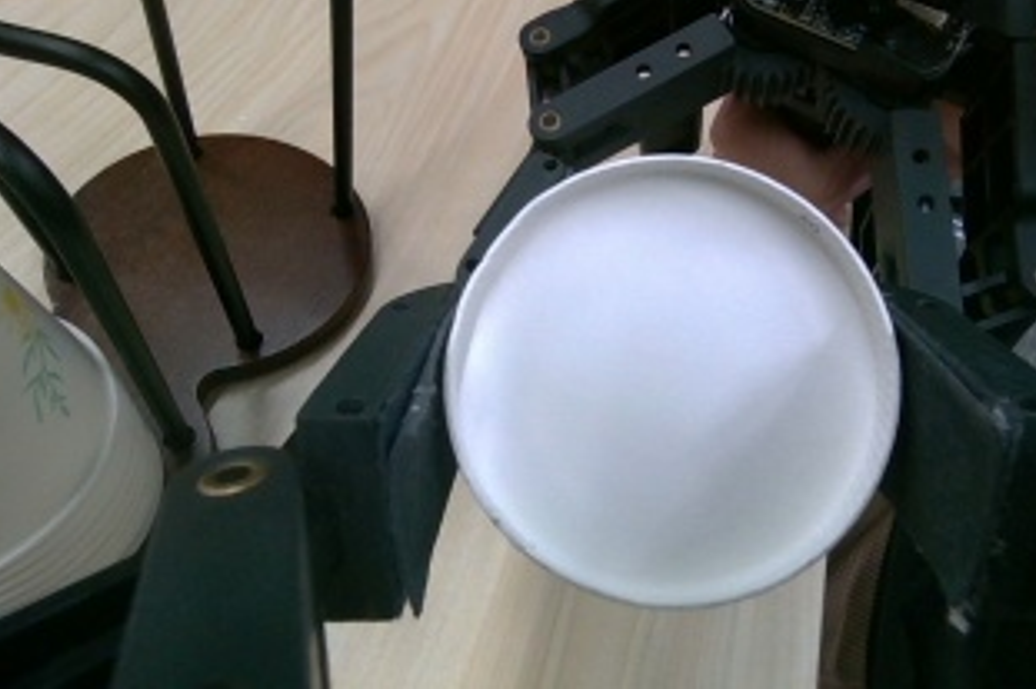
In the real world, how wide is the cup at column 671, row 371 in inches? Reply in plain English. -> Around 2.0 inches, I'd say.
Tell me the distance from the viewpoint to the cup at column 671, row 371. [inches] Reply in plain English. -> Close to 3.3 inches.
